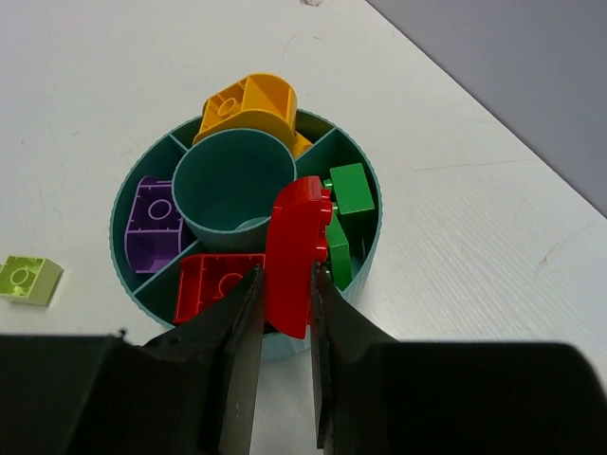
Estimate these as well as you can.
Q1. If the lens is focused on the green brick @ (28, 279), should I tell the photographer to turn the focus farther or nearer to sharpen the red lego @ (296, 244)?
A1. Nearer.

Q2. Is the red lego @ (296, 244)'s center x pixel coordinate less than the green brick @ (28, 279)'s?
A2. No.

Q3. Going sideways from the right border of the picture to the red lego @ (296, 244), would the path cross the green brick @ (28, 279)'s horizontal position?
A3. No.

